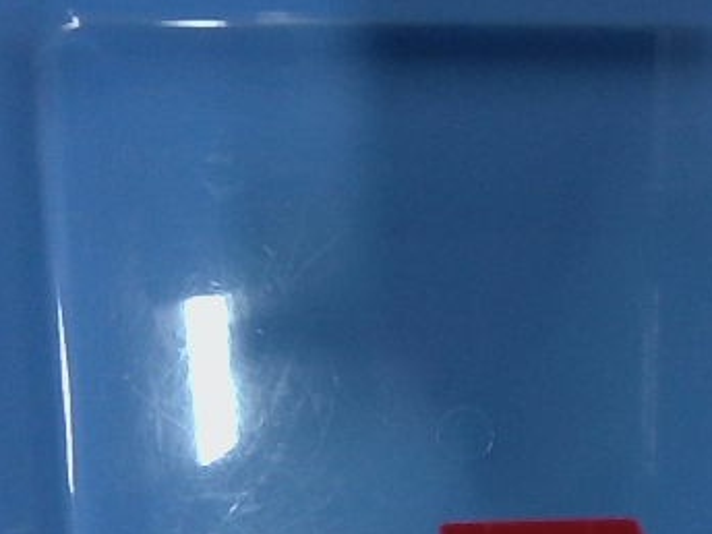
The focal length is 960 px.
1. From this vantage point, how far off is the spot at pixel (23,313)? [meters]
0.249m
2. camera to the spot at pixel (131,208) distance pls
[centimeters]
25.8cm
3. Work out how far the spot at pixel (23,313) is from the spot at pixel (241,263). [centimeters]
5.4cm
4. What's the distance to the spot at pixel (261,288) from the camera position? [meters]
0.261m
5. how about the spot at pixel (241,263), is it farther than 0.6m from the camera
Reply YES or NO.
NO
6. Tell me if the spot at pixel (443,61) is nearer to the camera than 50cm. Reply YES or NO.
YES
